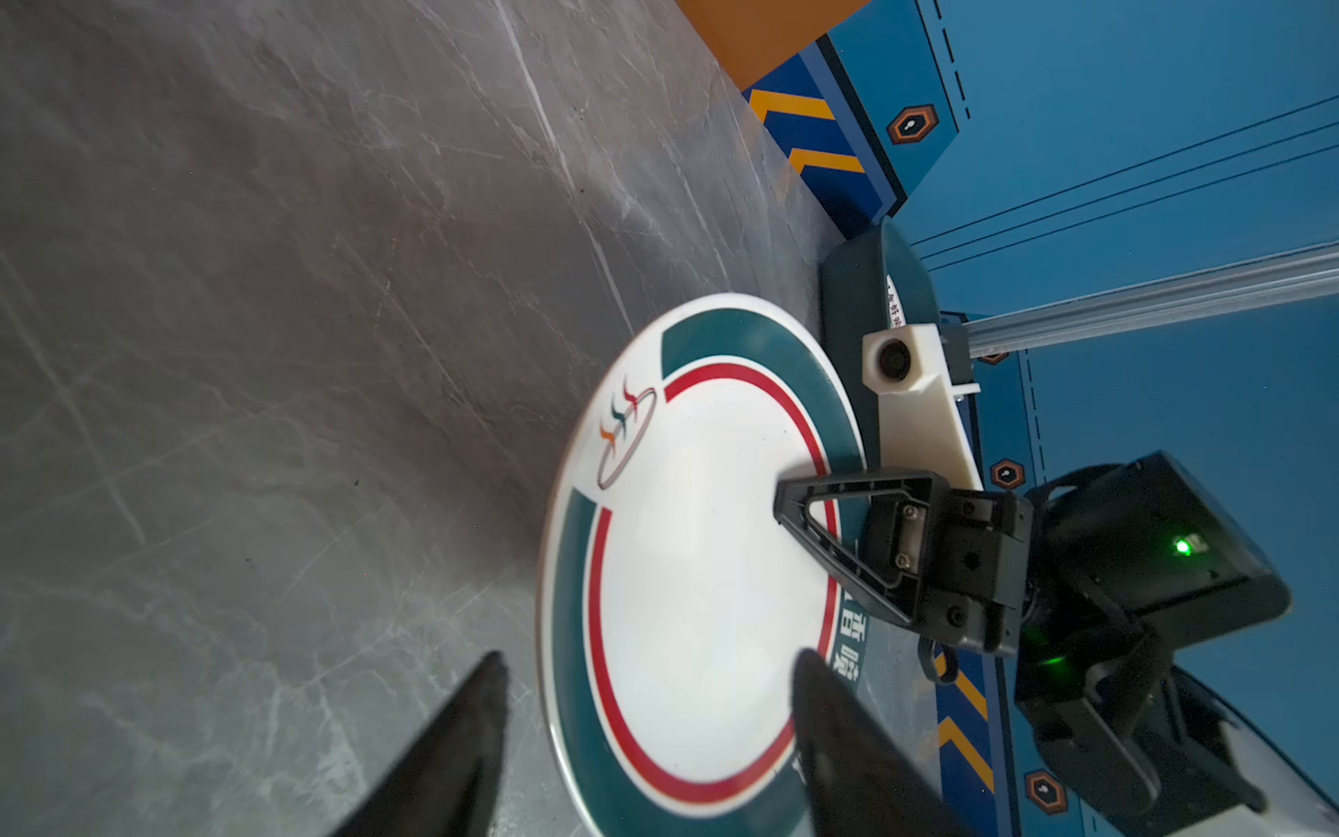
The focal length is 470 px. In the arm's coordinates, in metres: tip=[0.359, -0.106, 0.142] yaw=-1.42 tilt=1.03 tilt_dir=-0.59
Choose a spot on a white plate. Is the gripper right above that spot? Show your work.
White plate: pixel (685, 600)
Going straight down, the gripper lands at: (567, 651)
Offset right in the picture ≈ 0.058 m
Offset up in the picture ≈ 0.003 m
Picture right, in the arm's axes = (cos(yaw), sin(yaw)) = (cos(-1.42), sin(-1.42)) = (0.150, -0.989)
Picture up, in the arm's axes = (-sin(yaw), cos(yaw)) = (0.989, 0.150)
Move = offset right × picture right + offset up × picture up = 0.058 × (0.150, -0.989) + 0.003 × (0.989, 0.150) = (0.012, -0.057) m
Goal = tip + move = (0.359, -0.106) + (0.012, -0.057) = (0.371, -0.163) m
Length of the move = √(0.012² + (-0.057)²) = 0.058 m
Lined up (within 0.02 m)? 0.058 ≥ 0.02, so no
